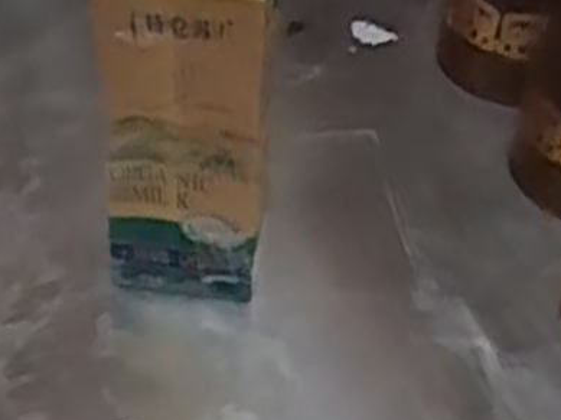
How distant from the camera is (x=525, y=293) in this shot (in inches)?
16.80

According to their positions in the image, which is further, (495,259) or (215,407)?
(495,259)

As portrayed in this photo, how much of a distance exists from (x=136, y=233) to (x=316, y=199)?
0.09 metres

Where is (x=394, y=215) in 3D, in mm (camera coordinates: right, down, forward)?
(46, 2, 455)

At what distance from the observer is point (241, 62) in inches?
13.63

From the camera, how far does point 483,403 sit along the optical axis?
38.6 cm

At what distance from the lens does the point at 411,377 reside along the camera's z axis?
0.39m

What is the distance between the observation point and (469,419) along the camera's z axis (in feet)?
1.25

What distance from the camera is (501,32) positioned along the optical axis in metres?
0.49

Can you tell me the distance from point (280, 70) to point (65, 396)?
0.20m

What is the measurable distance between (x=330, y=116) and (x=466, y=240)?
0.291ft

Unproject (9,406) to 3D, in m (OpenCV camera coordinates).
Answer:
(-0.093, 0.067, 0.372)

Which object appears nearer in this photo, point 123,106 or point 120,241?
point 123,106

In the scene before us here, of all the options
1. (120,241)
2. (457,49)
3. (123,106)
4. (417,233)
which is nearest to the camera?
(123,106)

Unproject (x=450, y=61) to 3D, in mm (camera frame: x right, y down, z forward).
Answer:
(79, -69, 527)

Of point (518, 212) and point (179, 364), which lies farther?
point (518, 212)

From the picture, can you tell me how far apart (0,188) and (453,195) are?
0.620 feet

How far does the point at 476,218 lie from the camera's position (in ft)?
1.50

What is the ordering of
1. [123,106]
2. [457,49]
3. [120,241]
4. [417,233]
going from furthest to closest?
[457,49]
[417,233]
[120,241]
[123,106]

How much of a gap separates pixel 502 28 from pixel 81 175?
0.19 metres

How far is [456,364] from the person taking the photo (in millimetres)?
399

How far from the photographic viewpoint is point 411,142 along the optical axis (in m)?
0.50

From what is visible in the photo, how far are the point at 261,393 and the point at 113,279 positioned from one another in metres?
0.07
